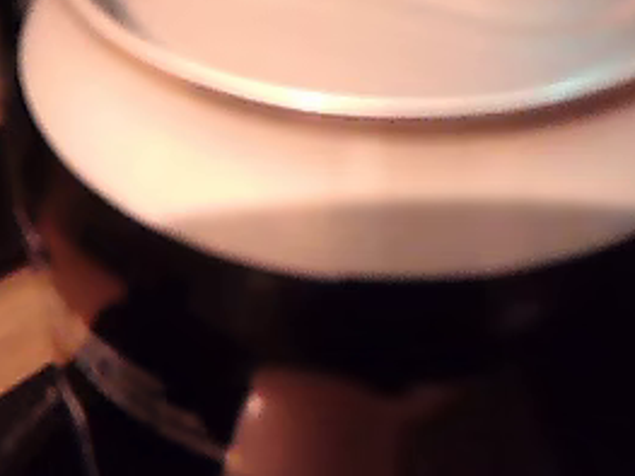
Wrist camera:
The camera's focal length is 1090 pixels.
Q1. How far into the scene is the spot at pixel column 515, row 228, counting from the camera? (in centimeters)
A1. 6.9 cm or so.

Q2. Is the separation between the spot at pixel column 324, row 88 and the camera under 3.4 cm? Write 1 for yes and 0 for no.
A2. 0

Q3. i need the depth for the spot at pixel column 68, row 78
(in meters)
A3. It's 0.074 m away.

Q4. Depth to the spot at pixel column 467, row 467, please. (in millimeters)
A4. 80 mm or so.

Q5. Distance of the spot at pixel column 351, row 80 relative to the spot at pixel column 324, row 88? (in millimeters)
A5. Best guess: 2 mm.

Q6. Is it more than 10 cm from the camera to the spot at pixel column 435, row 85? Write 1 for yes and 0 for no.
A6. 0

